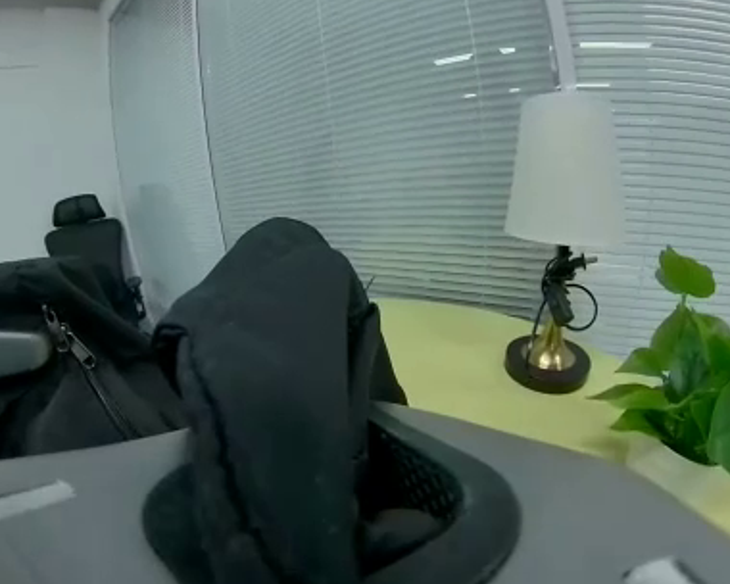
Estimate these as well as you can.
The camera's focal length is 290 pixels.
Prompt: camera to pixel (73, 189) longer than camera to pixel (254, 62)?
Options: No | Yes
Response: Yes

Prompt: depth of pixel (475, 364)
Options: 47.2 cm | 66.8 cm
Response: 47.2 cm

Prompt: What's the depth of pixel (423, 243) in this frame?
Options: 47.7 cm | 141.1 cm | 98.3 cm | 68.4 cm
Response: 68.4 cm

Prompt: How far back from the lens is pixel (160, 127)?
Options: 70.9 cm | 101.4 cm
Response: 101.4 cm

Prompt: For the log: distance between pixel (389, 143) and pixel (254, 62)?
Options: 17.5 cm | 30.7 cm | 53.7 cm
Response: 53.7 cm

